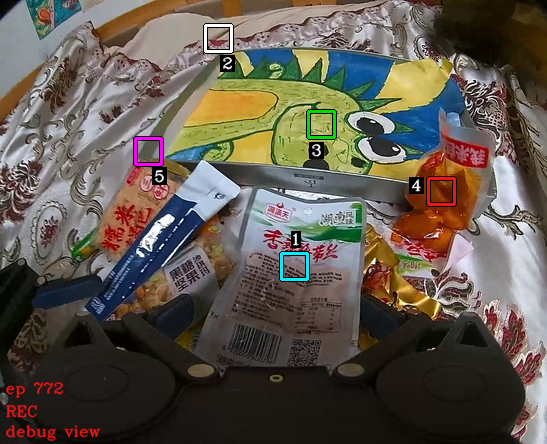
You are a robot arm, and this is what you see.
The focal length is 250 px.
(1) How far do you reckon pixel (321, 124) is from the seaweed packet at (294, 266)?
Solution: 17 centimetres
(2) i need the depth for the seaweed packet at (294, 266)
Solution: 18 centimetres
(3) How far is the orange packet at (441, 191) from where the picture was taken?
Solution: 15 centimetres
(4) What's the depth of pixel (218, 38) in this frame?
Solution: 46 centimetres
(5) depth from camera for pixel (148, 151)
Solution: 25 centimetres
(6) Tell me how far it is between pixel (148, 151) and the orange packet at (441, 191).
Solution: 29 centimetres
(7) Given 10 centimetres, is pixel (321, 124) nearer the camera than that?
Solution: No
